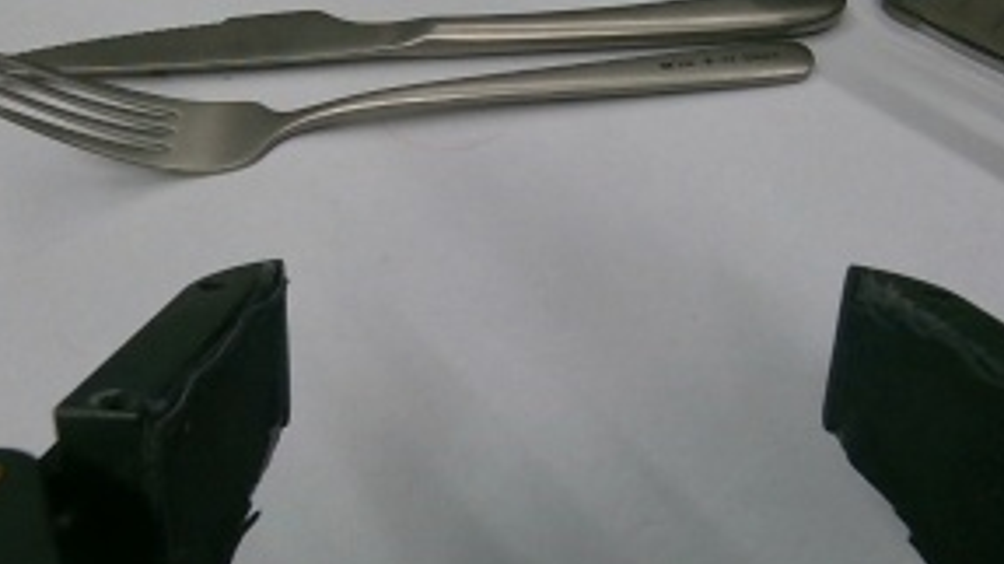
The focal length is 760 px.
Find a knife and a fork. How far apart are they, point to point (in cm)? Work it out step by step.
Knife: pixel (795, 8), depth ~ 19.1 cm
Fork: pixel (180, 134), depth ~ 18.7 cm
Gap across the image ~ 15.7 cm
Depth gap = 19.1 - 18.7 = 0.4 cm
Distance = sqrt(gap across the image**2 + depth gap**2) = sqrt(15.7**2 + 0.4**2) = 15.7 cm
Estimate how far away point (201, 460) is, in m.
0.070
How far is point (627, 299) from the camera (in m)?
0.151
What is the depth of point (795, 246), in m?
0.155
